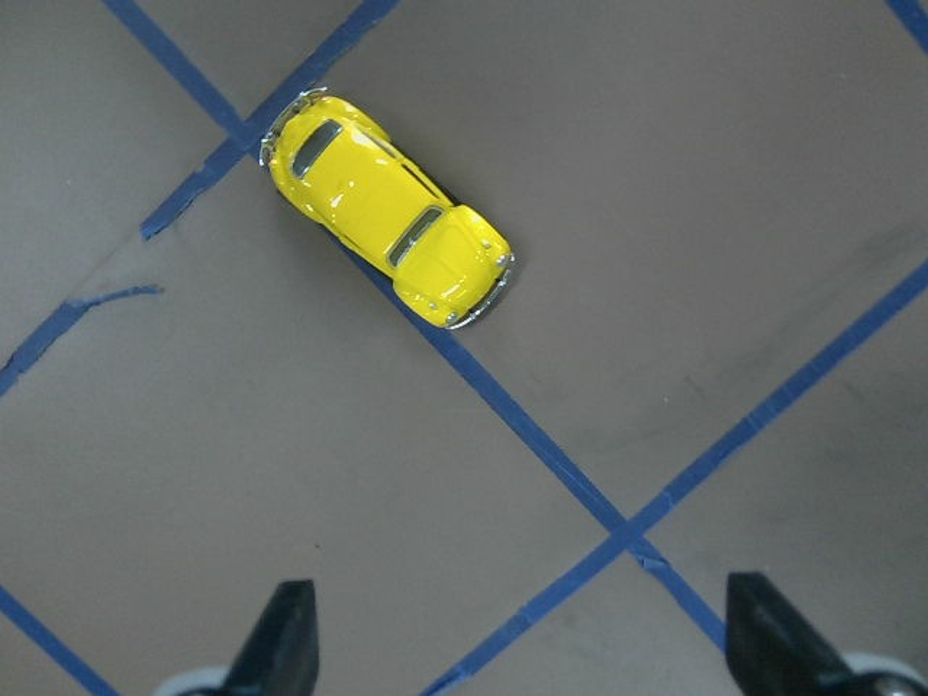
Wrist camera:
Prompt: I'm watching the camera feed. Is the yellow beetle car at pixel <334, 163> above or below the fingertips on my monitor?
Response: Above.

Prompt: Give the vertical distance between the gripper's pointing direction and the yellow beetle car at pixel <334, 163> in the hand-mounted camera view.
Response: 11.7 cm up.

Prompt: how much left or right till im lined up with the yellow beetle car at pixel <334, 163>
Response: 6.3 cm to the left.

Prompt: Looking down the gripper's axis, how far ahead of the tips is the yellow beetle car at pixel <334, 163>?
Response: Around 11.0 cm.

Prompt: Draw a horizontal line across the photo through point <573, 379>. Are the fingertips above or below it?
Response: Below.

